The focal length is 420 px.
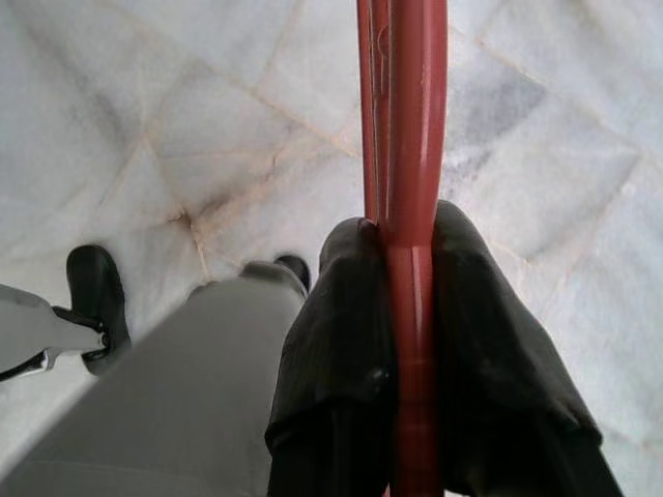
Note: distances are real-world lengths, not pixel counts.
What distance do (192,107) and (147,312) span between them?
31.3 cm

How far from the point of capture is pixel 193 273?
0.63 m

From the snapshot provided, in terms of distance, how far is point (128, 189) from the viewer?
24.57 inches

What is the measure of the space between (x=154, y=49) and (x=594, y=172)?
0.70 meters

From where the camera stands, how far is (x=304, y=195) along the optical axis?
2.073ft

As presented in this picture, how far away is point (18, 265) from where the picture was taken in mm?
621

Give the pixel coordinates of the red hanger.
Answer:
[413, 207]

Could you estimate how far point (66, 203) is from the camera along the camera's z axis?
0.62 meters

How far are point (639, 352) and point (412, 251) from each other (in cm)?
78.3

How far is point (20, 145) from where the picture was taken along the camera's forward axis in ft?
2.04

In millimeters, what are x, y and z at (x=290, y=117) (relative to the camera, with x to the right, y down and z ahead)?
(-60, -185, 633)

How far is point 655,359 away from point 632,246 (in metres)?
0.18

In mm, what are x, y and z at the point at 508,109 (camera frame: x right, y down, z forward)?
(277, -205, 655)

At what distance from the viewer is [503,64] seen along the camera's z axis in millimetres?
656

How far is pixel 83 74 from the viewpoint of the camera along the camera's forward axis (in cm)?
62.6
